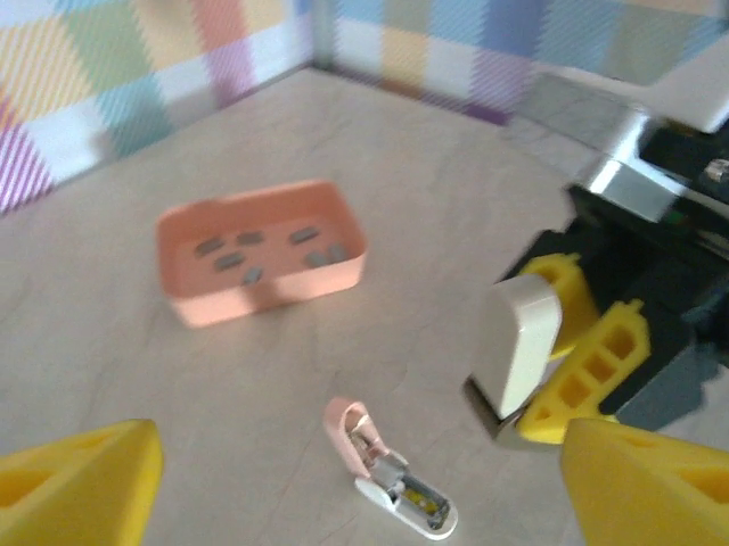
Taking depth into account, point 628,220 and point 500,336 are 63 millimeters apart.
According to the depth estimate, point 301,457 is 312 millimeters from the camera.
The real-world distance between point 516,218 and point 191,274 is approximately 353 millimeters.
